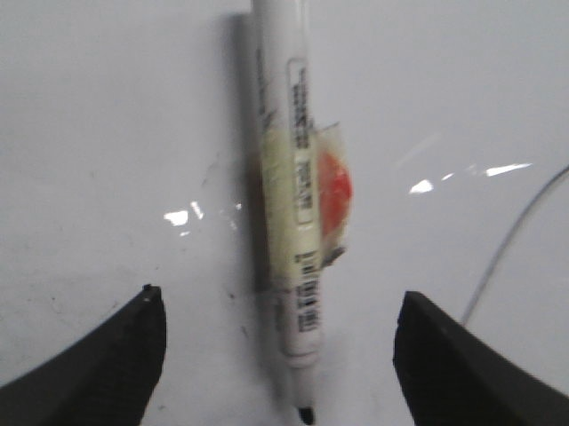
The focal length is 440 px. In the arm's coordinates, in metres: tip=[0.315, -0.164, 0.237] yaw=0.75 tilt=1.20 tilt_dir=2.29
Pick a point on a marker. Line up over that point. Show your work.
Marker: at (289, 163)
Going straight down, the gripper lands at: (259, 411)
Gap right in the picture ≈ -0.002 m
Gap up in the picture ≈ 0.037 m
Picture right, in the arm's axes = (cos(yaw), sin(yaw)) = (cos(0.75), sin(0.75)) = (0.732, 0.682)
Picture up, in the arm's axes = (-sin(yaw), cos(yaw)) = (-0.682, 0.732)
Move = gap right × picture right + gap up × picture up = -0.002 × (0.732, 0.682) + 0.037 × (-0.682, 0.732) = (-0.027, 0.026) m
Goal = tip + move = (0.315, -0.164) + (-0.027, 0.026) = (0.288, -0.138) m
Length of the move = √((-0.027)² + 0.026²) = 0.037 m
Lined up to begin with (within 0.02 m)? 0.037 ≥ 0.02, so no
